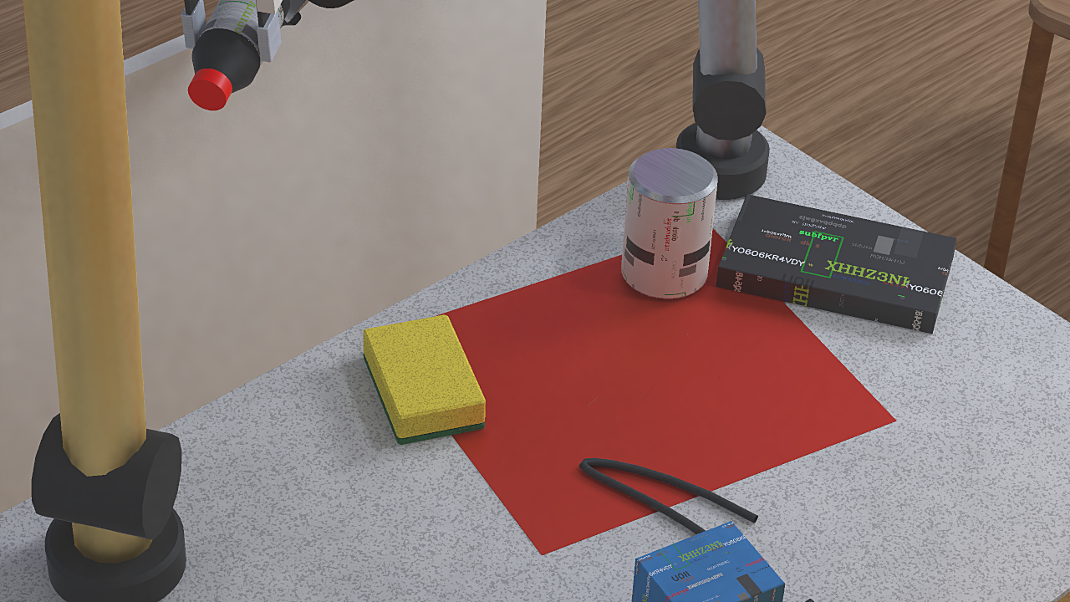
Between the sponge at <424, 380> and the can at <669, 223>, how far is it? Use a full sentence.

The vector from the can at <669, 223> to the sponge at <424, 380> has a length of 0.8 feet.

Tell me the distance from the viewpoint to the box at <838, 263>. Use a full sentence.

The depth of the box at <838, 263> is 6.7 feet.

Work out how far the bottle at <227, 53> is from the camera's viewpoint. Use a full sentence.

The z-distance from the camera to the bottle at <227, 53> is 5.8 feet.

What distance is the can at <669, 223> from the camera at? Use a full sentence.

The range from the camera to the can at <669, 223> is 6.5 feet.

